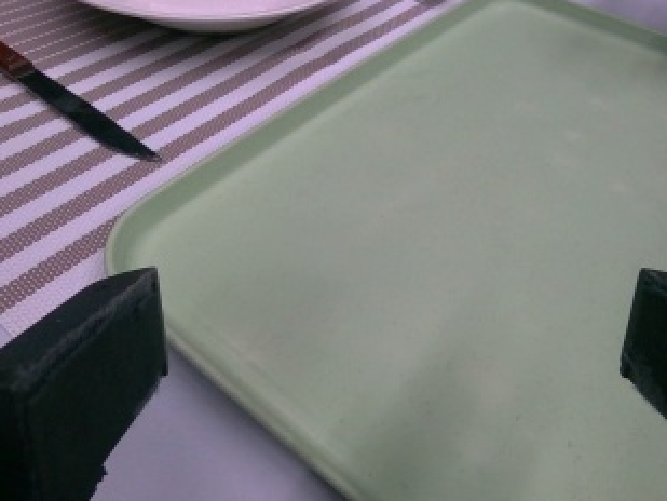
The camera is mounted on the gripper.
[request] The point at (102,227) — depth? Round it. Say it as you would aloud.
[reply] Twenty-one centimetres.
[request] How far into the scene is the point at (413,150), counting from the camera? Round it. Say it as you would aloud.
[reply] Twenty-five centimetres.
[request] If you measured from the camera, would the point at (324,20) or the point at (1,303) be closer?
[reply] The point at (1,303).
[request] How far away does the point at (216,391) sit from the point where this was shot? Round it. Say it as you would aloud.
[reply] Sixteen centimetres.
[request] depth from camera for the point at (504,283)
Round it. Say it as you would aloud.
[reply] Twenty centimetres.
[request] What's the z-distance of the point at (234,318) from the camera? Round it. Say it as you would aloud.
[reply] Eighteen centimetres.
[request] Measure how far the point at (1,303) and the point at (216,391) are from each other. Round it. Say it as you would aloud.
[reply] Nine centimetres.
